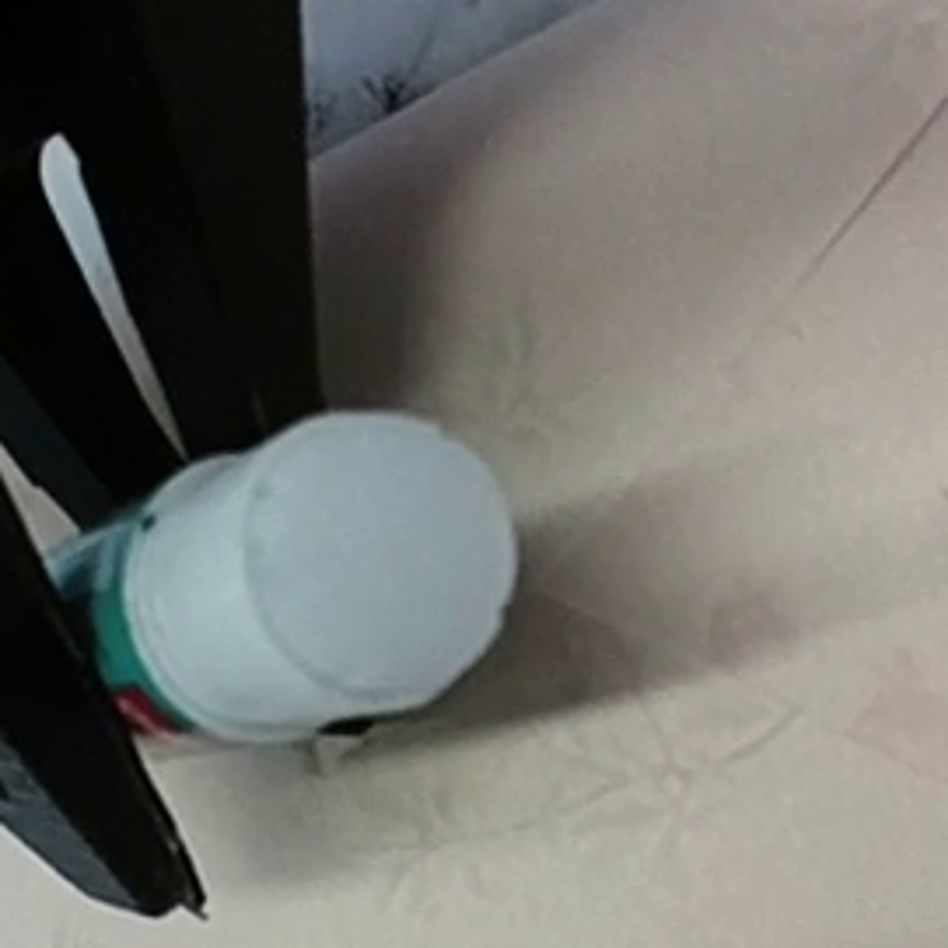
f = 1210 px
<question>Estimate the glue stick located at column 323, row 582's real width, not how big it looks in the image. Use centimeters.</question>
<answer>1.7 cm.</answer>
